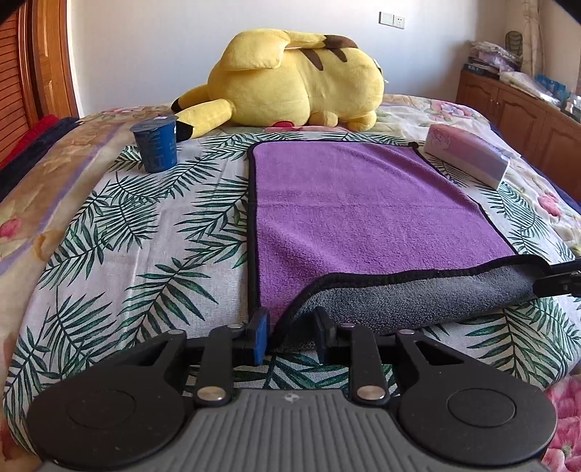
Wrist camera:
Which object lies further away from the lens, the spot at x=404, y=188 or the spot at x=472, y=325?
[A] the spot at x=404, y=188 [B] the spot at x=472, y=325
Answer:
[A] the spot at x=404, y=188
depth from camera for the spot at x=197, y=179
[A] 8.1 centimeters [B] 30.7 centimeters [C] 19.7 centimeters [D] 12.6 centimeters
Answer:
[B] 30.7 centimeters
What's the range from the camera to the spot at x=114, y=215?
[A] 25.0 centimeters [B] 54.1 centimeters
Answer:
[A] 25.0 centimeters
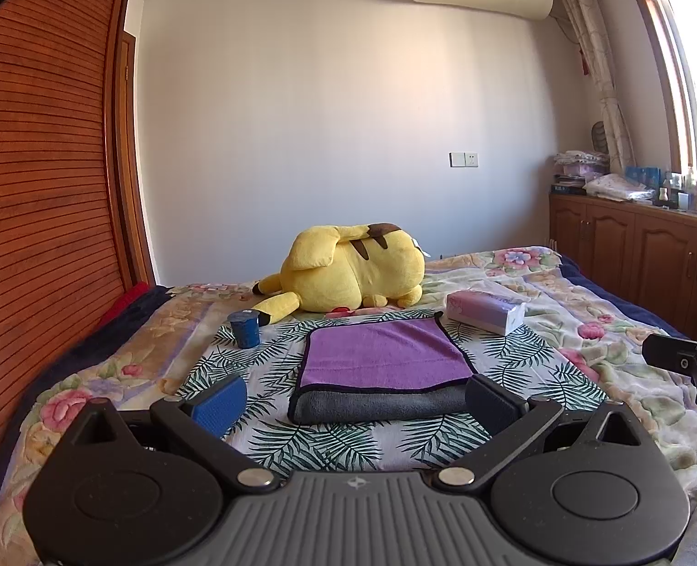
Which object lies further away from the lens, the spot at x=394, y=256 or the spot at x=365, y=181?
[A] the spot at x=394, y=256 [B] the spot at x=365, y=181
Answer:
[B] the spot at x=365, y=181
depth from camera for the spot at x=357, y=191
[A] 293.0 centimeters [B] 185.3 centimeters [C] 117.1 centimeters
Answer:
[B] 185.3 centimeters
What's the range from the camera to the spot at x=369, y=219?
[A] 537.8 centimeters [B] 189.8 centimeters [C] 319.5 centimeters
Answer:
[B] 189.8 centimeters
